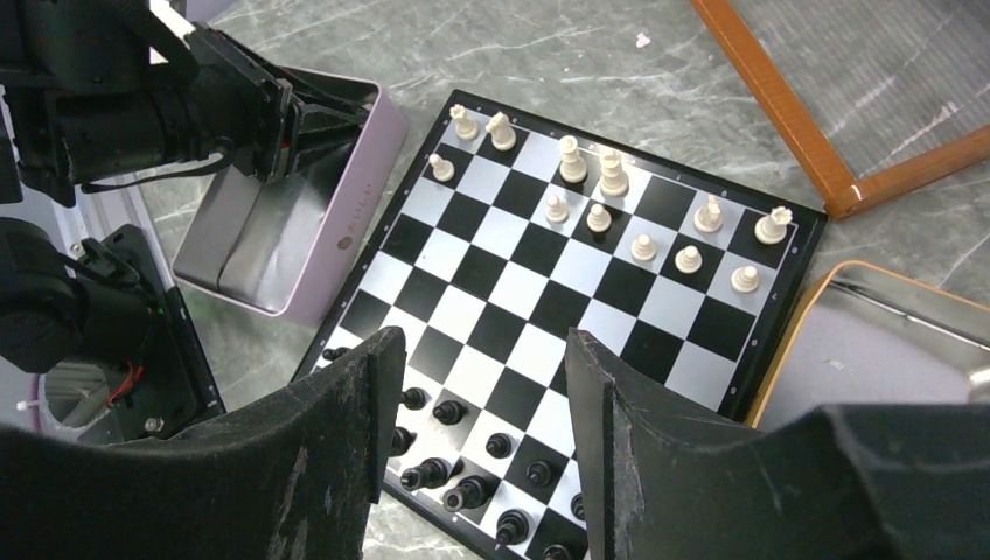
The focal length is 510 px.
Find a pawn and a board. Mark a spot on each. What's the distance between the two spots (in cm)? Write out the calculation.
Pawn: pixel (441, 166), depth ≈ 37.3 cm
Board: pixel (475, 274), depth ≈ 35.5 cm
Difference across the image ≈ 8.4 cm
Depth difference = 37.3 - 35.5 = 1.8 cm
Total distance = sqrt(difference across the image^2 + depth difference^2) = sqrt(8.4^2 + 1.8^2) = 8.6 cm
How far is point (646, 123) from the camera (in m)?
0.373
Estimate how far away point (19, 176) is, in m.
0.270
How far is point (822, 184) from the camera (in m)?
0.309
